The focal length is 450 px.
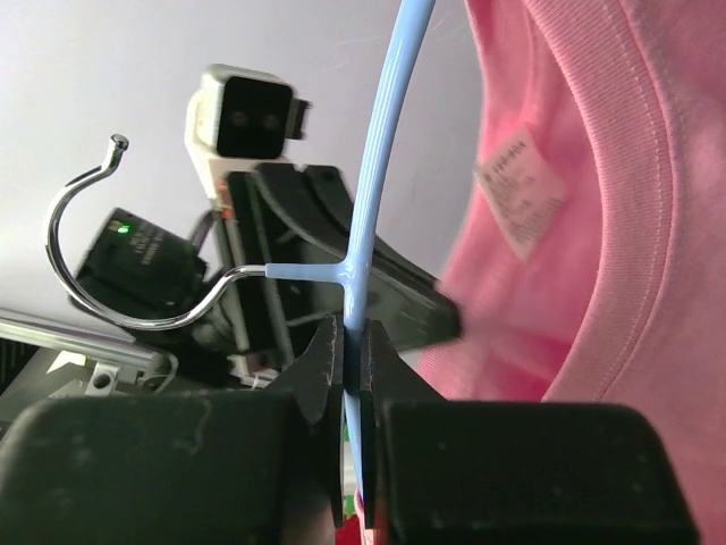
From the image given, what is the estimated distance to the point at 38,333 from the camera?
2.005 ft

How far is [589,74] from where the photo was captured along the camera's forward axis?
113 mm

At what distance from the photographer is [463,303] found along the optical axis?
0.526 feet

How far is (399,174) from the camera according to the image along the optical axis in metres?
0.64

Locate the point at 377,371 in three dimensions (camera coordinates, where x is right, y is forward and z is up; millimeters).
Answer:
(3, 95, -21)

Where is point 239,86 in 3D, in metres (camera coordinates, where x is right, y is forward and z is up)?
(-0.060, 0.214, 0.090)

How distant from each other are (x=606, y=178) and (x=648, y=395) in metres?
0.08

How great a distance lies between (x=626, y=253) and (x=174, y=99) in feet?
1.87

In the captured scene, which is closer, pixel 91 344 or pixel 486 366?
pixel 486 366

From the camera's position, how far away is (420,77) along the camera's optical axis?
0.57 metres

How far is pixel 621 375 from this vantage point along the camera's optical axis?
0.476 feet

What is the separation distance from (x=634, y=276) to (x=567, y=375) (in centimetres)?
3.9

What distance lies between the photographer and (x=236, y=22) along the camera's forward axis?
1.699ft

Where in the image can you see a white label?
(520,187)

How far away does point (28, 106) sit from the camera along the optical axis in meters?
0.54

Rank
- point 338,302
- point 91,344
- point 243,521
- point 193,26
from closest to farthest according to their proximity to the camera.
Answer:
point 243,521
point 338,302
point 193,26
point 91,344

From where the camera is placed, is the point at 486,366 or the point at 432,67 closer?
the point at 486,366

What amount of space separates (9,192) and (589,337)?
2.376ft
